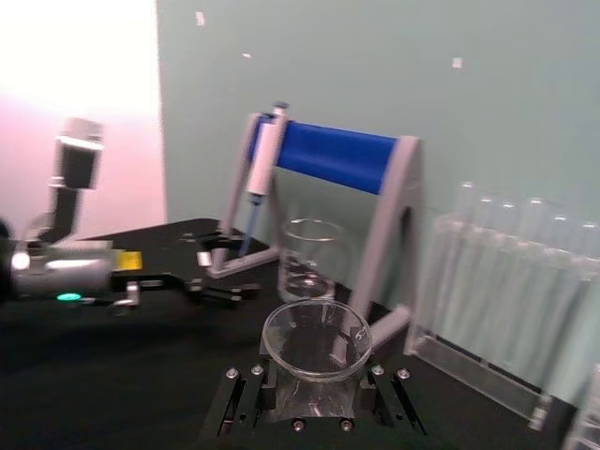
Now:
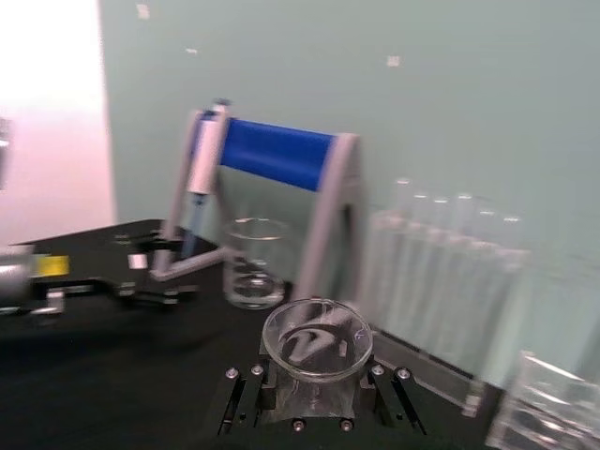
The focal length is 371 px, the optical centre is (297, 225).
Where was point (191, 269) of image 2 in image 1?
[245, 267]
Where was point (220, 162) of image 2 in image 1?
[276, 164]
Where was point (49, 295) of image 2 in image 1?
[128, 288]
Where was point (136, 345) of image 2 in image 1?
[197, 339]
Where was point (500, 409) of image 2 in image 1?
[572, 425]
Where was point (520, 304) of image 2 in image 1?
[594, 315]
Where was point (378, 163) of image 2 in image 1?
[438, 166]
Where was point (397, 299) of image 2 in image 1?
[455, 304]
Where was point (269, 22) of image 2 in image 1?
[327, 26]
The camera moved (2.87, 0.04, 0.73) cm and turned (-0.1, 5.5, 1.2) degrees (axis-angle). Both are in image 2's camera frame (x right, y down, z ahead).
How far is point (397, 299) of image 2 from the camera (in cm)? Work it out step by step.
In image 1: (455, 304)
Lens distortion: small
Without the rotation = (455, 304) rotated by (0.1, -5.5, -1.2) degrees = (416, 298)
Shift in x = 416 - 397 = 19 px
Pixels from centre = 416 - 297 = 119 px
Depth = (focal length * move right - pixels from centre * move ahead) / shift = (371 * 2.87 - 119 * 0.73) / 19 = (1064.77 - 86.87) / 19 = 977.9 / 19 = 51.5 cm
